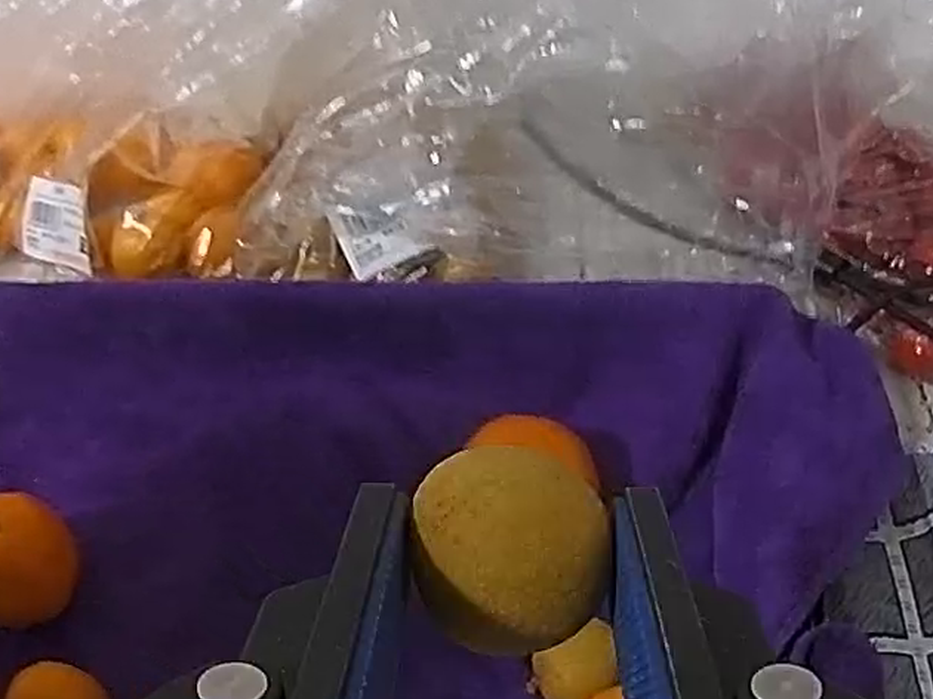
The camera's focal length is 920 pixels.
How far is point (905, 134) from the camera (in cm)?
35.0
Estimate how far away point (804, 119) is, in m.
0.264
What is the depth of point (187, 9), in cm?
34.8
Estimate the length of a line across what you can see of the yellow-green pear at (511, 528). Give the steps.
Physical size ≈ 2.7 cm
Edge pixels: (511, 446), (511, 655)
Size in the image = 655 − 446 = 209 px
